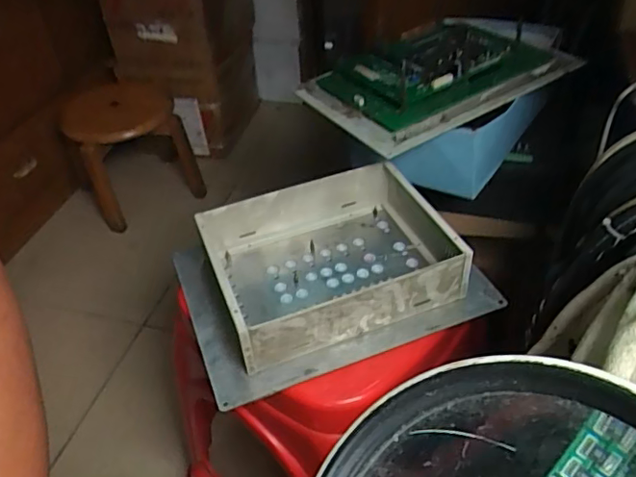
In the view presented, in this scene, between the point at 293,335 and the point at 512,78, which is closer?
the point at 293,335

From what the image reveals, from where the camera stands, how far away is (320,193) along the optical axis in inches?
25.64

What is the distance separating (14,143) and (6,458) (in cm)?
120.4

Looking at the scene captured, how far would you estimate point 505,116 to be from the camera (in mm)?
651

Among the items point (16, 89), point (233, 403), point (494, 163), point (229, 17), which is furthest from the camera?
point (229, 17)

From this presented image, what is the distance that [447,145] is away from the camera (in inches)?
23.89

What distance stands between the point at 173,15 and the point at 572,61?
0.905 metres

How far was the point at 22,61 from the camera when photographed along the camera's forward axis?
1.283 m

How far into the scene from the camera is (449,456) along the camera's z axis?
12.5cm

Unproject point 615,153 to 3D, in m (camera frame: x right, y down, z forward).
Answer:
(0.248, -0.071, 0.467)

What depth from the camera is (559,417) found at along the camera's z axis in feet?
0.388

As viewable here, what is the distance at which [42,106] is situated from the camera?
4.270 feet

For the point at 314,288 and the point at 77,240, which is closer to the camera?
the point at 314,288

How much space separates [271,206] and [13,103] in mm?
967

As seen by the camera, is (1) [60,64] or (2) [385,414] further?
(1) [60,64]

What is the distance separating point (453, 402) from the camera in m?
0.134

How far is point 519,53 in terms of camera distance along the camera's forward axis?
67.4cm

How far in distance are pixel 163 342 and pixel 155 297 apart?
0.119m

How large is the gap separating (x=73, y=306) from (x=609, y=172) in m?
1.100

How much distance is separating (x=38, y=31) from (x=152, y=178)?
0.421 meters

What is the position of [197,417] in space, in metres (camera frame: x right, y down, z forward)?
(-0.200, 0.298, 0.932)

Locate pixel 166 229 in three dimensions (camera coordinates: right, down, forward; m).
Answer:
(-0.358, -0.022, 1.328)

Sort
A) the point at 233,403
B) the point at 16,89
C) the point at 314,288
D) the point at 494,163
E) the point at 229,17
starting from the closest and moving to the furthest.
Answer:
the point at 233,403
the point at 314,288
the point at 494,163
the point at 16,89
the point at 229,17
